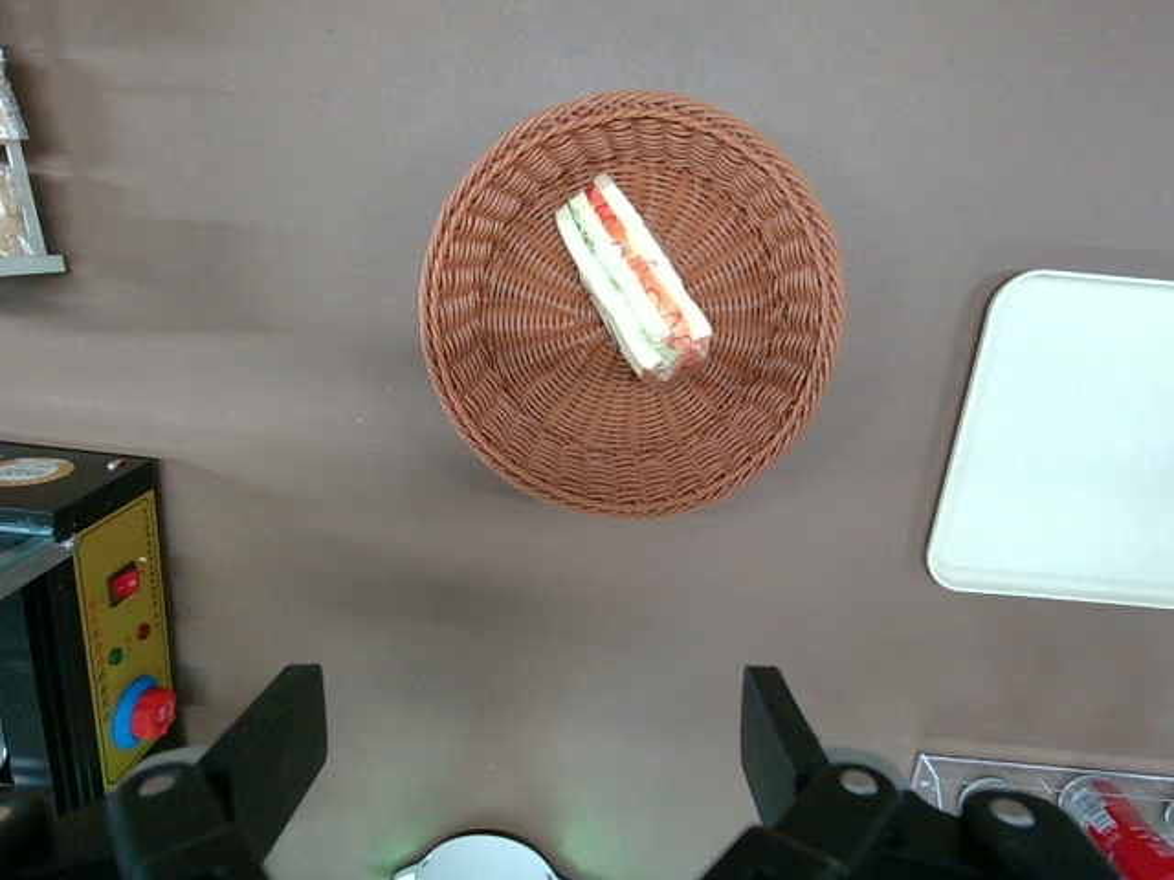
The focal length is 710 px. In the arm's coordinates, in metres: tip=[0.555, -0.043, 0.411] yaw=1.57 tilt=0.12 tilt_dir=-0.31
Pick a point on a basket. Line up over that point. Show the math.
Basket: at (512, 385)
Spot straight below the gripper: (592, 371)
Offset right in the picture ≈ -0.061 m
Offset up in the picture ≈ -0.010 m
Picture right, in the arm's axes = (cos(yaw), sin(yaw)) = (cos(1.57), sin(1.57)) = (0.001, 1.000)
Picture up, in the arm's axes = (-sin(yaw), cos(yaw)) = (-1.000, 0.001)
Move = offset right × picture right + offset up × picture up = -0.061 × (0.001, 1.000) + (-0.010) × (-1.000, 0.001) = (0.010, -0.061) m
New position = tip + move = (0.555, -0.043) + (0.010, -0.061) = (0.565, -0.104) m
Distance to move = √(0.010² + (-0.061)²) = 0.062 m
Lined up already (within 0.02 m)? 0.062 ≥ 0.02, so no
